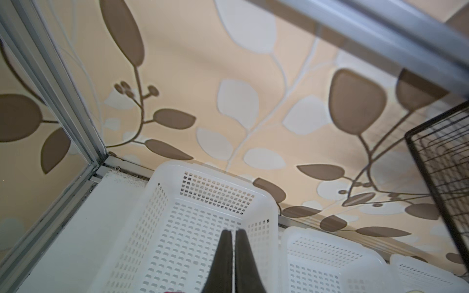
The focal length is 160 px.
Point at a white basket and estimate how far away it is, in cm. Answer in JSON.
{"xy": [196, 202], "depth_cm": 39.8}
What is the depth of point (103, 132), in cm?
36.1
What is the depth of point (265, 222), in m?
0.343
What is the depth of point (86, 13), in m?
0.194
